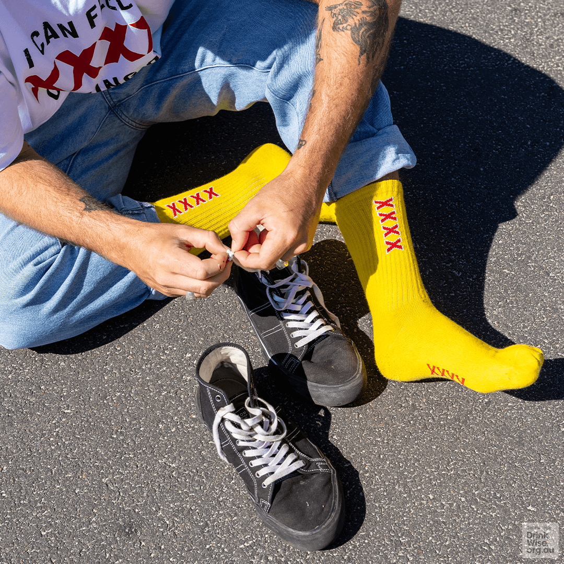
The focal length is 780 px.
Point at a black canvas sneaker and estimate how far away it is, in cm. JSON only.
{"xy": [268, 453], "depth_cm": 101.9}
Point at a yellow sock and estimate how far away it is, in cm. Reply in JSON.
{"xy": [411, 305], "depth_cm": 108.6}
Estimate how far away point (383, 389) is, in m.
1.12
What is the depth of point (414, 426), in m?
1.09
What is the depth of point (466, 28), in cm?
153.6
